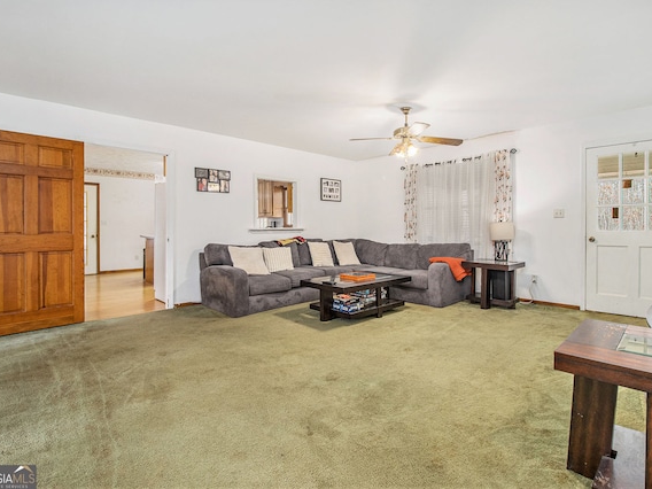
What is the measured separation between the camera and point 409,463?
1.62 metres

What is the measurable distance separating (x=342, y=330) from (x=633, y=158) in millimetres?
3830

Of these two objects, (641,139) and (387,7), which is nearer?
(387,7)

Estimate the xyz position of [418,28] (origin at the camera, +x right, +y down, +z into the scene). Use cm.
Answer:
(61, -143, 244)

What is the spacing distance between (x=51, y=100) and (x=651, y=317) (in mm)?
5510

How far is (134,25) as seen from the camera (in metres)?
2.46

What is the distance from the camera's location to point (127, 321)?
413 centimetres

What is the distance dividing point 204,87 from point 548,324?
4217mm

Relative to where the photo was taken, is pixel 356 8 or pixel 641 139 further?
pixel 641 139

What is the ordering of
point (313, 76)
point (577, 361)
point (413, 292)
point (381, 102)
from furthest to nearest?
point (413, 292) > point (381, 102) > point (313, 76) > point (577, 361)

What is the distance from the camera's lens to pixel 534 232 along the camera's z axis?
4.89m

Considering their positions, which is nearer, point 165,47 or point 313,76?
point 165,47

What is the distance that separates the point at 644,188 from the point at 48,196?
6475 millimetres

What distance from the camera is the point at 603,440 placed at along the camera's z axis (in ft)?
4.89

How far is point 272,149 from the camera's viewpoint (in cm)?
587

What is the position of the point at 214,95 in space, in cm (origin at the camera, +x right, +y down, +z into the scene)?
(-112, -149, 372)

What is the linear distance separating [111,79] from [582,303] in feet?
18.6

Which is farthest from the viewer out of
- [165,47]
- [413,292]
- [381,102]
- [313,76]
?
[413,292]

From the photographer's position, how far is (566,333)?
3.53m

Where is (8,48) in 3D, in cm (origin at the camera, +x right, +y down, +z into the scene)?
(-236, -146, 279)

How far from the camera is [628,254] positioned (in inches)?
165

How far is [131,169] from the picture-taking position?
8257mm

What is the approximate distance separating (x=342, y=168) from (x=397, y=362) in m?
4.77
